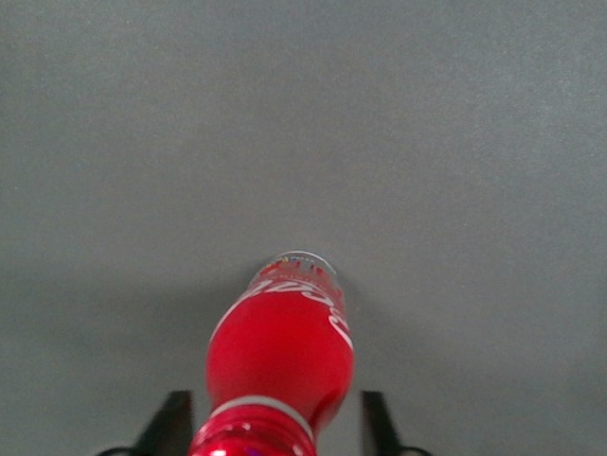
1. Along the viewing direction, how far away is the surface at [310, 42]?
10.3 in
2. Camera-to-surface at [272, 16] range?
10.2 in
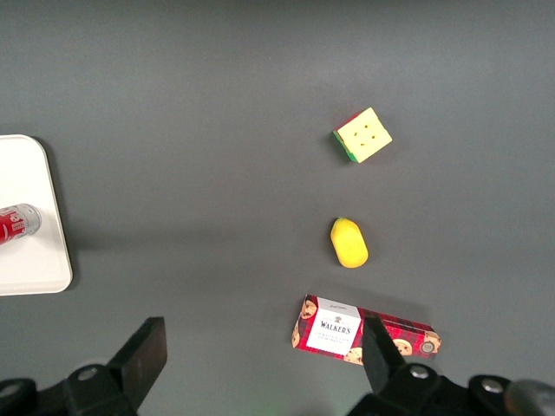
3. Along the viewing direction, how far away is the tray at [34, 260]?
22.3 in
4. Camera-to-coke bottle at [18, 224] range?
20.0 in
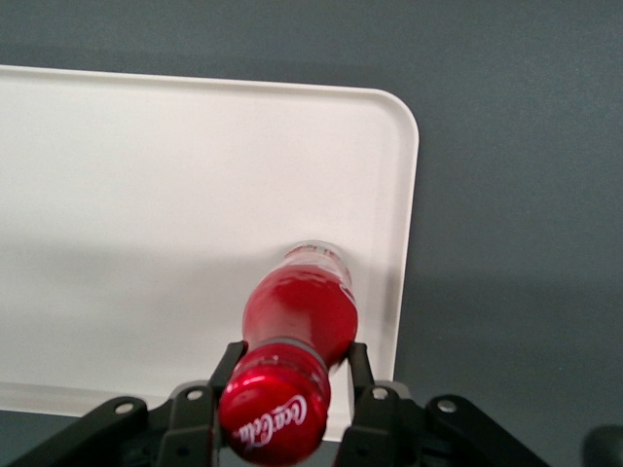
5. Along the viewing direction, how far away is the tray at [146, 164]?
10.9 in
6. Camera-to-surface at [54, 131] range?
10.9 in
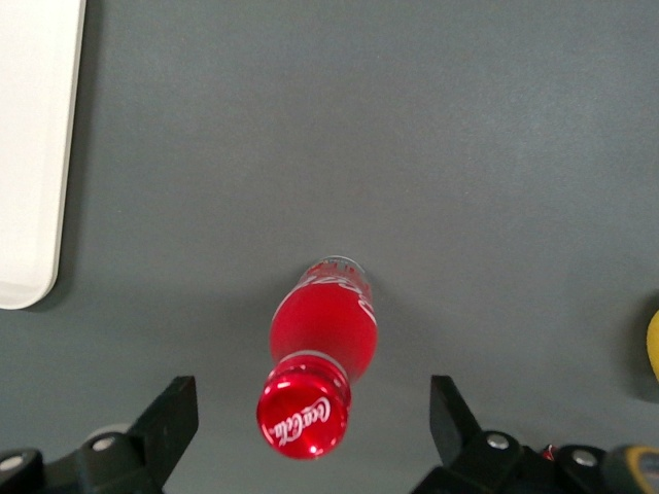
7. Along the viewing direction, how far away is the surface at [545, 33]?
11.0 in
8. Camera-to-surface at [507, 128] range?
11.2 in
